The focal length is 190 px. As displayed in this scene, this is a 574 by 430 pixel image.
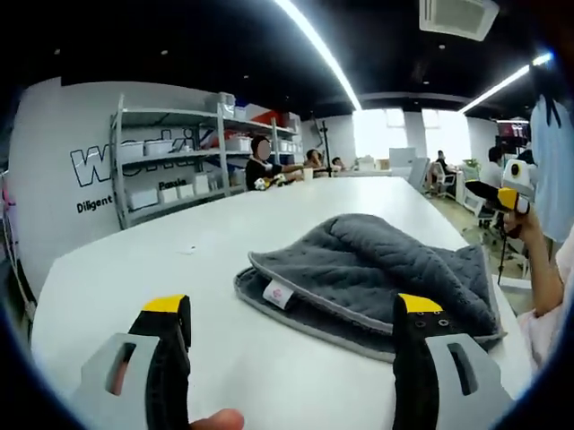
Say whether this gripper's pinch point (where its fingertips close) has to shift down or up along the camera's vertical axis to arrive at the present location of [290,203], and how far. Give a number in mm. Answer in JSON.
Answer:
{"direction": "up", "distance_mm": 98}

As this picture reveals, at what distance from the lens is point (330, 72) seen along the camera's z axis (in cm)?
298.9

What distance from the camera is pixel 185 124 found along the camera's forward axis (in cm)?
236.6

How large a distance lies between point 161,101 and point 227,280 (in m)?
3.106

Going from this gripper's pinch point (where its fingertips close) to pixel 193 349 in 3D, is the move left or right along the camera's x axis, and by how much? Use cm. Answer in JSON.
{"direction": "left", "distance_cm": 9.3}

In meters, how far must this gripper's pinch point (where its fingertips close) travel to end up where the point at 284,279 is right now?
0.073

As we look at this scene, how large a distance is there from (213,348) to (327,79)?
4521 millimetres

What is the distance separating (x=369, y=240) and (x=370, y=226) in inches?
1.96

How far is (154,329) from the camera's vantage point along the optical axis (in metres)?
0.060

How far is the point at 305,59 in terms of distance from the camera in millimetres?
2496

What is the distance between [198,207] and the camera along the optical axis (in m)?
0.998

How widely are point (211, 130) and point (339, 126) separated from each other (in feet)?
14.258

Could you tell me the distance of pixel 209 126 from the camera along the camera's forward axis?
9.186ft

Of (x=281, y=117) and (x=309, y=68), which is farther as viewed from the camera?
(x=281, y=117)

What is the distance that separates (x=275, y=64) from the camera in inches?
100.37

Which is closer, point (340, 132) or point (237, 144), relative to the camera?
point (237, 144)

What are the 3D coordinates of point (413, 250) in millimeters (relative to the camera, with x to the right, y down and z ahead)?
(146, 42, 191)

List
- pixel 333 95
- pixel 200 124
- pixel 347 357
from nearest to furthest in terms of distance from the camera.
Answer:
pixel 347 357 < pixel 200 124 < pixel 333 95

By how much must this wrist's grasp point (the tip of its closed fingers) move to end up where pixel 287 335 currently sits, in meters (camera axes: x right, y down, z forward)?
(0.000, 0.067, 0.035)

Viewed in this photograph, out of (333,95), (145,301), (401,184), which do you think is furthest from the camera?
(333,95)

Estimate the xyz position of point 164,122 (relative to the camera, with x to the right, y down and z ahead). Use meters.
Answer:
(-1.708, -1.260, 1.937)

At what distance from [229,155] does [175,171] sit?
106.0 centimetres

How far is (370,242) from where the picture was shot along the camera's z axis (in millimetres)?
241

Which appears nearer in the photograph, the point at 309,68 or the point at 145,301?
the point at 145,301

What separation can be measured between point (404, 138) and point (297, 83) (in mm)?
3635

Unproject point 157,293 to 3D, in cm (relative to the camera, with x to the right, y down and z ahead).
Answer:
(-20.6, 12.1, 22.3)

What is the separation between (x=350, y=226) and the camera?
1.008 ft
